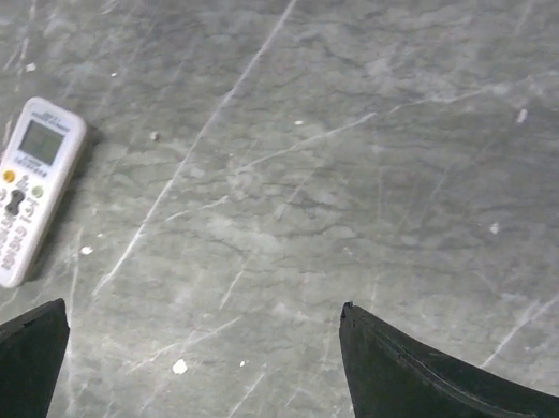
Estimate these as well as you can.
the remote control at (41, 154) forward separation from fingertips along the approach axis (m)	0.174
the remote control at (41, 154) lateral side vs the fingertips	left
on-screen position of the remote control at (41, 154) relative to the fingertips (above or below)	above
